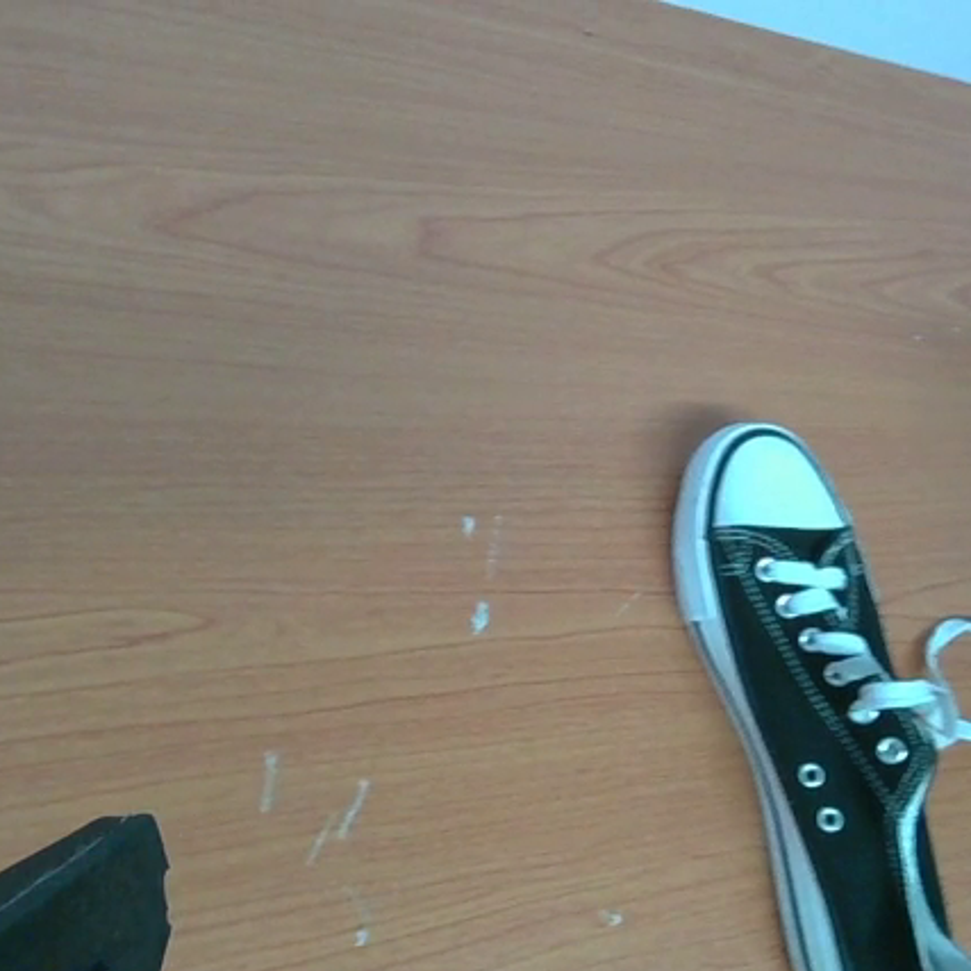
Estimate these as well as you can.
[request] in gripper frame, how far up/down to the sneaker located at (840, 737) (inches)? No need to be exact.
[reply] 5 inches down.
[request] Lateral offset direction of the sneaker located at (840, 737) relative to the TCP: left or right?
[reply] Right.
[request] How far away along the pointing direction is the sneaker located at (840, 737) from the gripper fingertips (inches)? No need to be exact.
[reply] ~8 inches.
